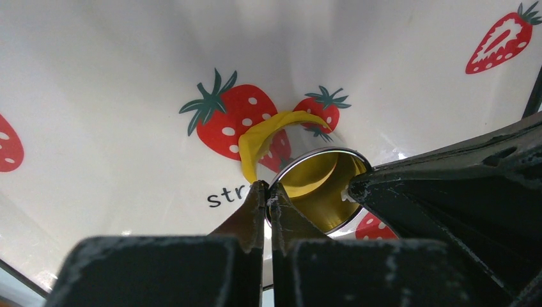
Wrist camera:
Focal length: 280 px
1. Guess how far the point at (361,179) is from the lens. Answer in millimeters. Leave out the unit.
142
2. 100 mm — is the point at (233,202) closer than that to the camera? (Y/N)
N
3. Between the point at (18,77) and the point at (0,175), which is nearer the lens?
point at (18,77)
